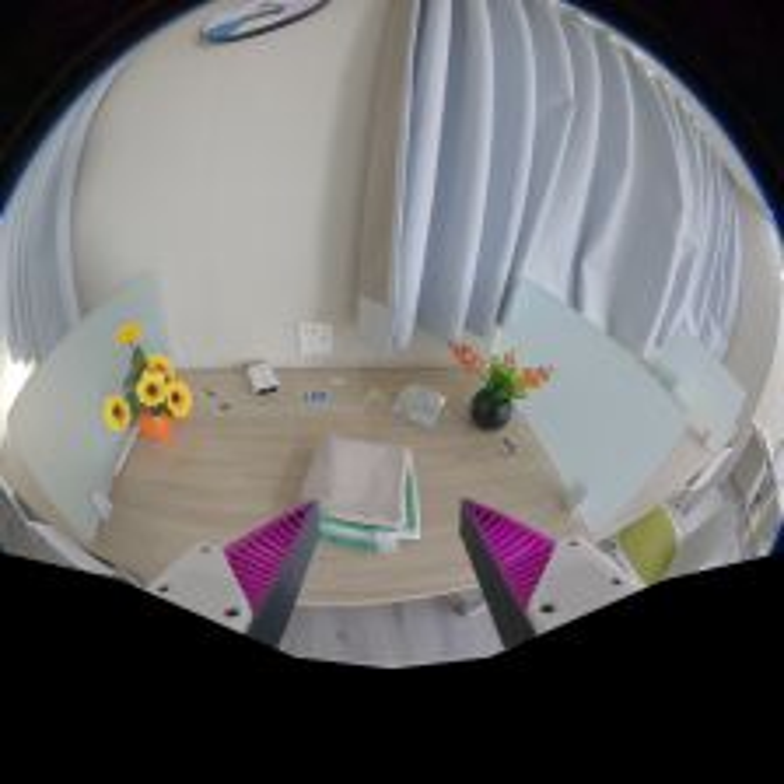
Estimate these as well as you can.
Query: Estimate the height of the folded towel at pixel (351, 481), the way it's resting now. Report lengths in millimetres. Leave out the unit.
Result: 30
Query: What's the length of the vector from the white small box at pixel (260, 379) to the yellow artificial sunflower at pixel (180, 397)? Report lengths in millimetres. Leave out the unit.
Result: 253
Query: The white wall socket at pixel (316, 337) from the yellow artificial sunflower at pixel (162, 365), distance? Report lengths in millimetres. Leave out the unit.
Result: 407
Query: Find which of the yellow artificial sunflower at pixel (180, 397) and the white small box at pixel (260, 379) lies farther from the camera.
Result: white small box
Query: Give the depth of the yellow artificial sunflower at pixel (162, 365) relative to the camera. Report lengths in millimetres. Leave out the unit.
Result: 502
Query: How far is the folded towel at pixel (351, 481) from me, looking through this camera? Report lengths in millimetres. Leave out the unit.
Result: 534
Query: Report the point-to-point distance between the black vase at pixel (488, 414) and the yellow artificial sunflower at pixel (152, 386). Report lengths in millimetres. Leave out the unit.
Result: 718
